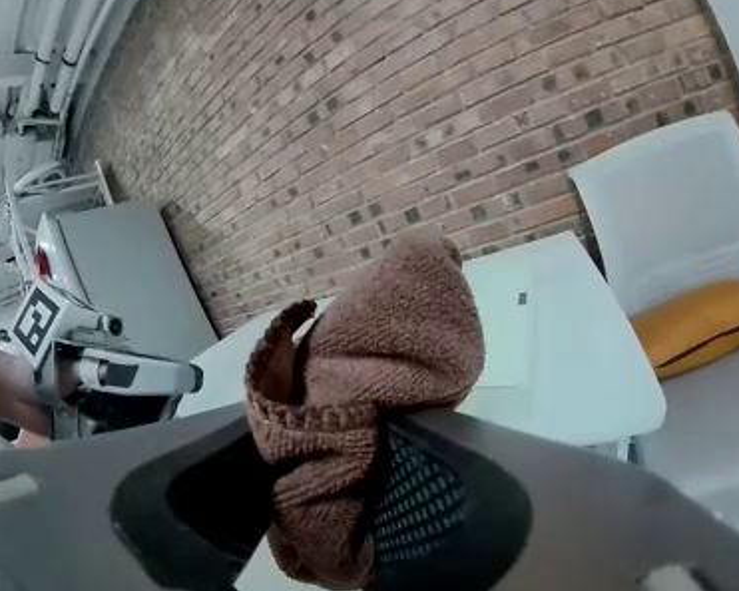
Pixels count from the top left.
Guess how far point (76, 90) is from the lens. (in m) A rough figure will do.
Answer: 1.33
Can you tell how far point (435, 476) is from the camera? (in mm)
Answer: 75
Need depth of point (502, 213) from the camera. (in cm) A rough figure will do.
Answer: 77
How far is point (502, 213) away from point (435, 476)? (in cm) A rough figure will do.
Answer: 82
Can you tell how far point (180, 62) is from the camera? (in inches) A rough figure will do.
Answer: 36
